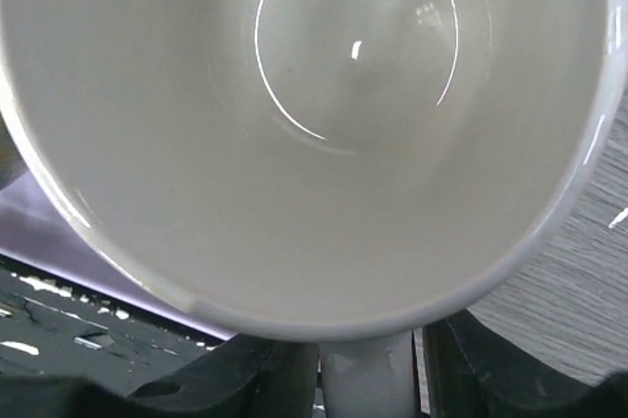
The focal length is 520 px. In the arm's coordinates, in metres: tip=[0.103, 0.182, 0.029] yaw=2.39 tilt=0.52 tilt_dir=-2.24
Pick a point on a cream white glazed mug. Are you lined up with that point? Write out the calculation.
Cream white glazed mug: at (315, 121)
Going straight down, the gripper lands at: (370, 294)
Error right in the picture: about -0.015 m
Error up in the picture: about 0.048 m
Picture right, in the arm's axes = (cos(yaw), sin(yaw)) = (cos(2.39), sin(2.39)) = (-0.731, 0.683)
Picture up, in the arm's axes = (-sin(yaw), cos(yaw)) = (-0.683, -0.731)
Move = error right * picture right + error up * picture up = -0.015 * (-0.731, 0.683) + 0.048 * (-0.683, -0.731) = (-0.022, -0.045) m
Goal = tip + move = (0.103, 0.182) + (-0.022, -0.045) = (0.081, 0.137) m
Distance to move = sqrt((-0.022)^2 + (-0.045)^2) = 0.050 m
Lined up (within 0.02 m)? 0.050 >= 0.02, so no
